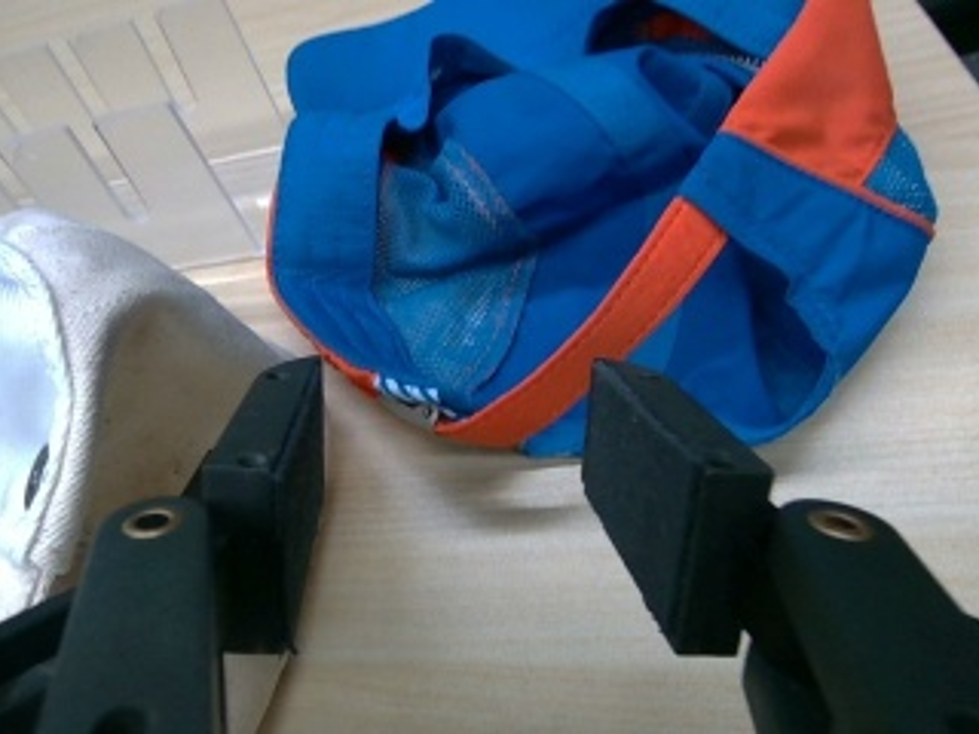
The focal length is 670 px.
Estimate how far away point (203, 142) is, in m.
0.289
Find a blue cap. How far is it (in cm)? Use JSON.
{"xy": [607, 230], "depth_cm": 19.5}
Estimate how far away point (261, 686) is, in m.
0.151
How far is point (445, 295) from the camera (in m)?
0.206
